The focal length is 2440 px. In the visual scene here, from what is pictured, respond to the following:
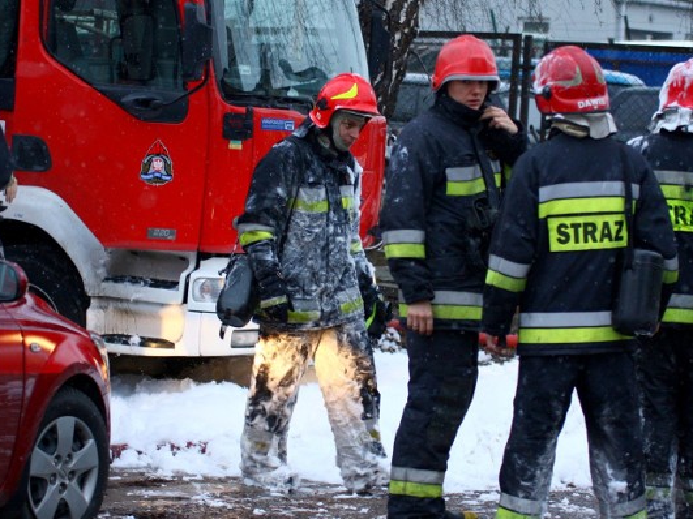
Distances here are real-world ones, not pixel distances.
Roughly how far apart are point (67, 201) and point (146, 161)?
67 cm

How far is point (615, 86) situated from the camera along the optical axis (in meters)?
31.4

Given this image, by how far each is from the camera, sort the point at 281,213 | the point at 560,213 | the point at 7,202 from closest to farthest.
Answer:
the point at 560,213, the point at 281,213, the point at 7,202

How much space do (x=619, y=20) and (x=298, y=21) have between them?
85.2 feet

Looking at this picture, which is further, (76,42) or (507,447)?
(76,42)

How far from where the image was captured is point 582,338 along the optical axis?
9022mm

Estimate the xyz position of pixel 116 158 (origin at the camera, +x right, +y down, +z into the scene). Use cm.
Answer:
(-144, -63, 1525)

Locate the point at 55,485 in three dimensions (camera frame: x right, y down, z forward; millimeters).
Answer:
(-1179, 917, 9861)

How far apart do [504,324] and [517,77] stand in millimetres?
15320

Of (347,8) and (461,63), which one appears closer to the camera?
(461,63)

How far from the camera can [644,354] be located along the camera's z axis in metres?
10.7

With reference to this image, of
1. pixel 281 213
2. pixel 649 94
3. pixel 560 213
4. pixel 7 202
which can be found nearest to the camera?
pixel 560 213

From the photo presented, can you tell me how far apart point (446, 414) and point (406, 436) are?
0.63 ft

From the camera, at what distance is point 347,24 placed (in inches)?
650

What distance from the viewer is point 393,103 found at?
2313 centimetres

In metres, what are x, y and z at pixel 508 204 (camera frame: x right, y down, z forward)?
(0.61, -0.21, 9.18)

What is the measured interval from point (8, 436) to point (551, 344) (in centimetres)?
207

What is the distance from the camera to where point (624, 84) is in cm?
3100

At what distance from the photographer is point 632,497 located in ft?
30.3

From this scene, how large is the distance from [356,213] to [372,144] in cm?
399

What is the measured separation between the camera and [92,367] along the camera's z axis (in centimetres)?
1040

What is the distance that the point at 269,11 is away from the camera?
15610 millimetres

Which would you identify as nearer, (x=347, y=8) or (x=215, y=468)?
(x=215, y=468)
